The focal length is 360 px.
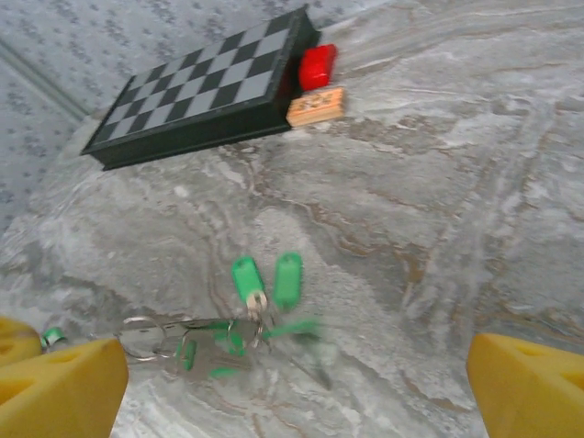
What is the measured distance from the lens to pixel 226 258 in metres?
0.33

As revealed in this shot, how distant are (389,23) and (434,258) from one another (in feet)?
1.01

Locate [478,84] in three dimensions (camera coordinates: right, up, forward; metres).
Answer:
(0.158, 0.114, 0.301)

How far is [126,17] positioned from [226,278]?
51.3 cm

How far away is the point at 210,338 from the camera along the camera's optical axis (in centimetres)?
29.3

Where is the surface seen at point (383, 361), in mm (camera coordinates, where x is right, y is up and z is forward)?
(56, -88, 220)

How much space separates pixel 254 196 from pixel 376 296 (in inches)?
6.61

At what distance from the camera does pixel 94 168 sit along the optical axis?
59.8 cm

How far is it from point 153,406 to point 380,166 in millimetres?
269

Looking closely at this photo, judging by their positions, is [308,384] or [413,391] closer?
[413,391]

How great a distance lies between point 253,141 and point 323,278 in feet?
0.68

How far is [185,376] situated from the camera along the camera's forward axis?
285 millimetres

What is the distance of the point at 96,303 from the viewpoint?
393 mm

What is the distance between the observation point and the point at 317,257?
0.28 metres

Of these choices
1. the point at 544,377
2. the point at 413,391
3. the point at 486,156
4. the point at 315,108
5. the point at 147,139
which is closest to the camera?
the point at 544,377

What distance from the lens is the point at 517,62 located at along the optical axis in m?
0.29

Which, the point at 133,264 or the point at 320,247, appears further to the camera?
the point at 133,264

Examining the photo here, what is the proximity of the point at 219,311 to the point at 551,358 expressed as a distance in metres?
0.26

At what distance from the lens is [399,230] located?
0.26 m

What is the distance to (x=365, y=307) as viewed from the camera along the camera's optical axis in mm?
244

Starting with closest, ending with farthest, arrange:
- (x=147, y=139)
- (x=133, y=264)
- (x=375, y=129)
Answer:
(x=375, y=129)
(x=133, y=264)
(x=147, y=139)

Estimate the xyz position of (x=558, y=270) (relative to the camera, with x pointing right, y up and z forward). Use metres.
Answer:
(0.151, -0.029, 0.201)

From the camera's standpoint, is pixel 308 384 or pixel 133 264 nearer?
pixel 308 384
